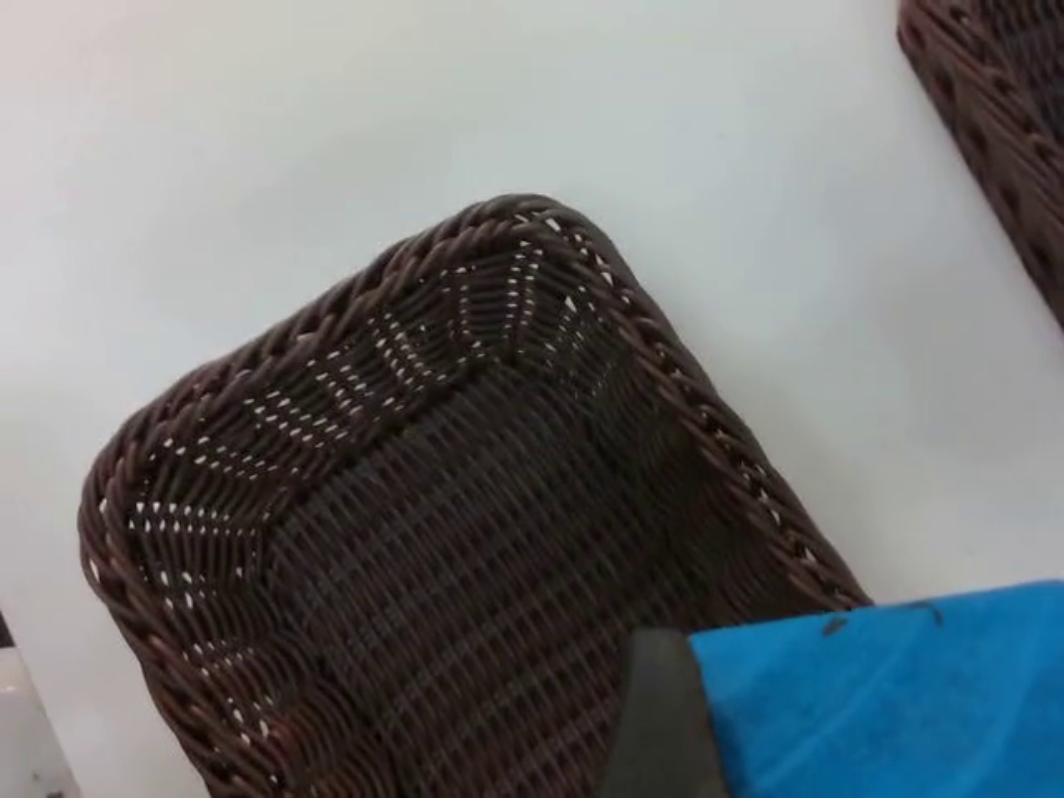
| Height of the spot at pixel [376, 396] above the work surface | 2.4 centimeters |
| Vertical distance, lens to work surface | 36.8 centimeters |
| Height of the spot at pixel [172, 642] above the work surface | 5.5 centimeters |
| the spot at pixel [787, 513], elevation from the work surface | 6.2 centimeters |
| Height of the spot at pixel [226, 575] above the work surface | 2.0 centimeters |
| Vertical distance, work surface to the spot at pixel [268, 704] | 3.7 centimeters |
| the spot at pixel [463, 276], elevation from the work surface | 5.0 centimeters |
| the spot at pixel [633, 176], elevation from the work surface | 0.0 centimeters |
